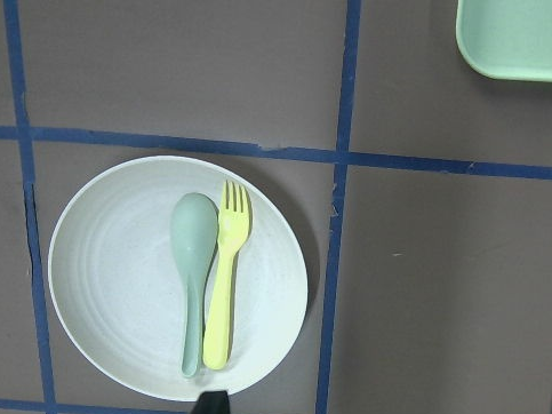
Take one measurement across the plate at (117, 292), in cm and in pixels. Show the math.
True span ~ 19.7 cm
Edges: (53, 301), (301, 254)
Apparent span = sqrt((301 - 53)**2 + (301 - 254)**2) = 252 px
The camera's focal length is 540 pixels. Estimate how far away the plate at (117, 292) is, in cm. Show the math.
Distance = focal length * true span / apparent span = 540 * 19.7 / 252 = 42.2 cm
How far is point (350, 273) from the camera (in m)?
0.44
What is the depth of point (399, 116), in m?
0.40
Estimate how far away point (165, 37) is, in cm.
38.0
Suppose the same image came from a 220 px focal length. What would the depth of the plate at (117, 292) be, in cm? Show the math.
Distance = focal length * true span / apparent span = 220 * 19.7 / 252 = 17.2 cm
